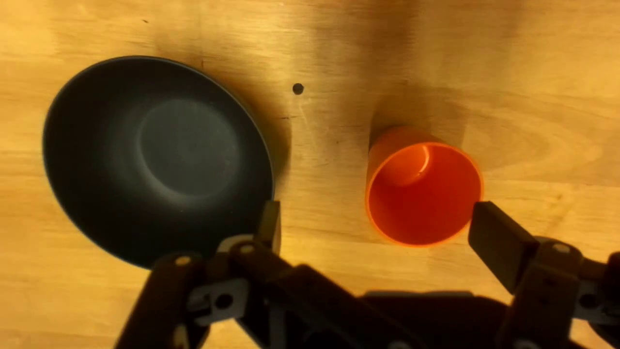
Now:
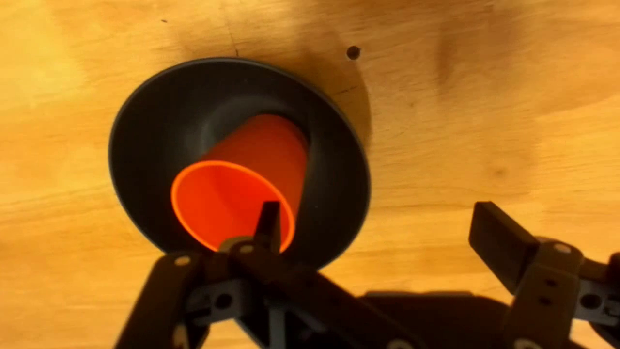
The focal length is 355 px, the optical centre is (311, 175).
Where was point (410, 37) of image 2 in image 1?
[344, 87]
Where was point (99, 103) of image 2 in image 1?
[62, 74]
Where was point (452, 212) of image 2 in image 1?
[357, 243]
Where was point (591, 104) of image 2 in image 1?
hidden
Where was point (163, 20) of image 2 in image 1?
[145, 20]
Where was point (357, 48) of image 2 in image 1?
[301, 86]
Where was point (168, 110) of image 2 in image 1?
[127, 95]
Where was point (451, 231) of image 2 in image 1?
[353, 261]
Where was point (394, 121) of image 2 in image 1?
[321, 153]
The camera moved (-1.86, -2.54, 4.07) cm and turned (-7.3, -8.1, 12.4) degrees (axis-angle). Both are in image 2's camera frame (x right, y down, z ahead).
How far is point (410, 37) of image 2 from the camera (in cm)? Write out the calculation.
Match in image 1: (344, 87)
Lens distortion: small
Without the rotation = (344, 87) rotated by (7.3, 8.1, -12.4) degrees = (372, 24)
Shift in x = 372 - 410 = -38 px
Pixels from centre = 372 - 311 = 61 px
Depth = (focal length × move right - pixels from centre × move ahead) / shift = (355 × (-1.86) - 61 × 4.07) / (-38) = (-660.3 - 248.27) / (-38) = -908.57 / (-38) = 23.9 cm
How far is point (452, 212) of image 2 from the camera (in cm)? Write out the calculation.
Match in image 1: (357, 243)
Lens distortion: small
Without the rotation = (357, 243) rotated by (7.3, 8.1, -12.4) degrees = (417, 182)
Shift in x = 417 - 452 = -35 px
Pixels from centre = 417 - 311 = 106 px
Depth = (focal length × move right - pixels from centre × move ahead) / shift = (355 × (-1.86) - 106 × 4.07) / (-35) = (-660.3 - 431.42) / (-35) = -1091.72 / (-35) = 31.2 cm
